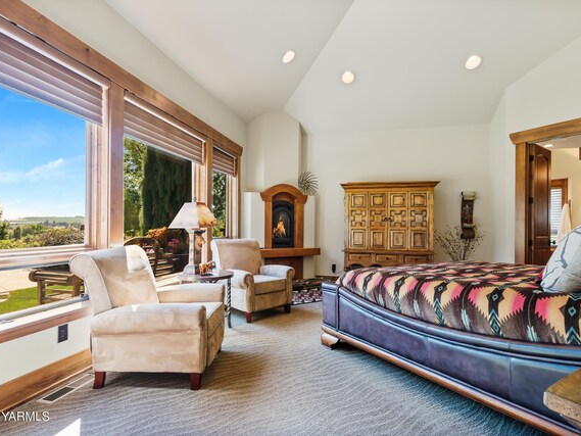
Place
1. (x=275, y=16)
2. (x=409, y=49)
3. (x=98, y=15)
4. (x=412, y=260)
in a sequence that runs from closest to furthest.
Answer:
(x=98, y=15) < (x=275, y=16) < (x=409, y=49) < (x=412, y=260)

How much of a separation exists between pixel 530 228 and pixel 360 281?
11.2 feet

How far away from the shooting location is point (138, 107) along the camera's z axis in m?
3.21

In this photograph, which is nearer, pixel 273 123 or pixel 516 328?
pixel 516 328

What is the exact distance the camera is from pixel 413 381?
7.54ft

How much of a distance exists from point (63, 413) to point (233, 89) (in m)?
4.21

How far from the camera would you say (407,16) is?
4.21m

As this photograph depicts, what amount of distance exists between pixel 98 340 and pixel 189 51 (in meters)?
3.02

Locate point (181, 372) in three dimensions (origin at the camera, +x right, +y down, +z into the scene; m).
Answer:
(-0.69, 0.97, 2.12)

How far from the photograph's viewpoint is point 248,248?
4287mm

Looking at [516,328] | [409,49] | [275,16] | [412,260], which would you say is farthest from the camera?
[412,260]

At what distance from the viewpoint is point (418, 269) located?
283 cm

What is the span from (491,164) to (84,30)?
5.92m

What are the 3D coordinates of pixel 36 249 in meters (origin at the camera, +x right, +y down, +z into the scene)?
(-1.73, 0.21, 2.27)

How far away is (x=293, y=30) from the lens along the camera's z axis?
4.09 meters

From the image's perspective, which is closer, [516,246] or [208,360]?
[208,360]

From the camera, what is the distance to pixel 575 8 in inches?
152

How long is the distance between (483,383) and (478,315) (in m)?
0.35

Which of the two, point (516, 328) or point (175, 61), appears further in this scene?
point (175, 61)

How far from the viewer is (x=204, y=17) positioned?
10.8ft

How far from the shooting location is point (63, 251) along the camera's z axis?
244cm

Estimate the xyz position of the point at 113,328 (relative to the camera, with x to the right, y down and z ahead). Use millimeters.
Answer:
(-1097, 684, 2084)

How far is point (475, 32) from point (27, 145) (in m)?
4.96
